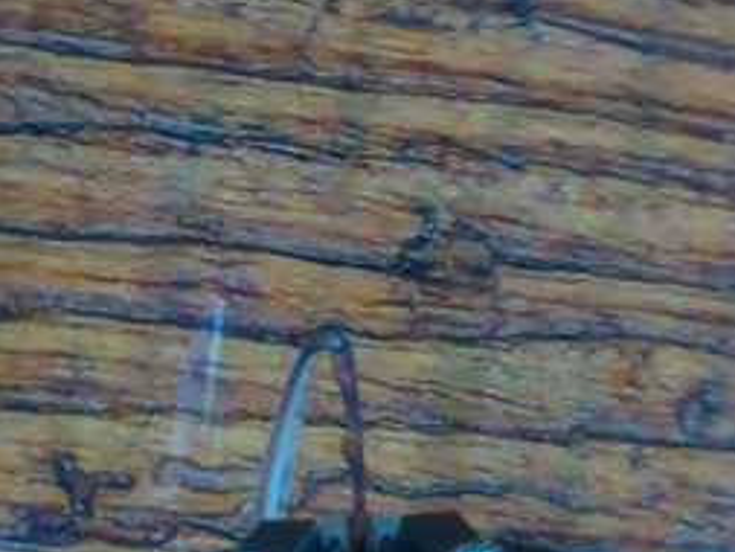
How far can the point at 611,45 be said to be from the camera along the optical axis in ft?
1.151

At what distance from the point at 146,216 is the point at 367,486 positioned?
0.091 m

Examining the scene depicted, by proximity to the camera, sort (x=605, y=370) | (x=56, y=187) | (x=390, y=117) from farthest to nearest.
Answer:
(x=605, y=370) → (x=390, y=117) → (x=56, y=187)

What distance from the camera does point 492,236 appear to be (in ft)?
1.139

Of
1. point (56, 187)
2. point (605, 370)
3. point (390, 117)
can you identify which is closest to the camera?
point (56, 187)

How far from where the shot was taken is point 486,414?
1.155 ft

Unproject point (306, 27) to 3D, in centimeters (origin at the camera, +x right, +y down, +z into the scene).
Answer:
(-1.5, -6.3, 32.8)

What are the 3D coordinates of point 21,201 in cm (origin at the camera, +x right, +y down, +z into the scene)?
(-8.3, -1.8, 31.4)

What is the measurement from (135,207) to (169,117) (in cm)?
2.4

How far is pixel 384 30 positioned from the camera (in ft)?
1.095

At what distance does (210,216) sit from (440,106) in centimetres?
6.6

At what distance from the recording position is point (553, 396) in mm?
357

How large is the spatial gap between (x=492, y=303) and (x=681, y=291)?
5.6cm

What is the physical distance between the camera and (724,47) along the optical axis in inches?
14.16

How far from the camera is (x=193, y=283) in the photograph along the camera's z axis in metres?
0.327

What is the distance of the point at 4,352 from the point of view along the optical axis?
316 millimetres

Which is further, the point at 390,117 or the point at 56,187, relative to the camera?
the point at 390,117

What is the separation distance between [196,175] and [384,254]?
53mm

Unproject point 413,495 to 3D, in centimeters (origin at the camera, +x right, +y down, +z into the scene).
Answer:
(1.2, 5.7, 34.8)

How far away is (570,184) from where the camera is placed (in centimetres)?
35.2

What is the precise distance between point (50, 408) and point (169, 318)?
1.40 inches

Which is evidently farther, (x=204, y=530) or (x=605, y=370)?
(x=605, y=370)
